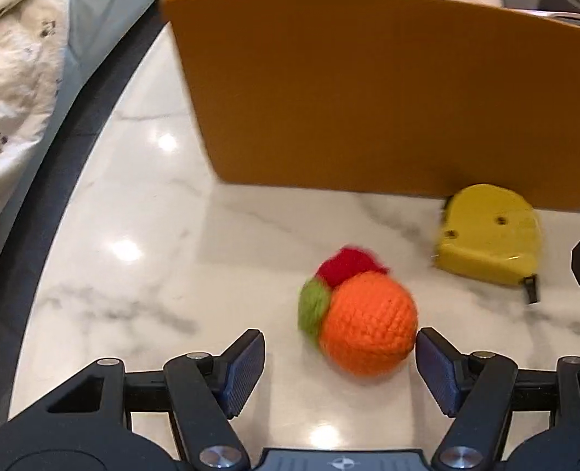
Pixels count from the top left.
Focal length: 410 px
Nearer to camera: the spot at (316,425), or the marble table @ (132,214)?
the spot at (316,425)
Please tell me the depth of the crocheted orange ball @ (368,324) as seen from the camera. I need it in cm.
13.3 cm
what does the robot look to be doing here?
It looks to be reaching for the soft knitted toy between its fingers to pick it up.
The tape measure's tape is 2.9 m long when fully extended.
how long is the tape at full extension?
2.9 m
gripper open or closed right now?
Open
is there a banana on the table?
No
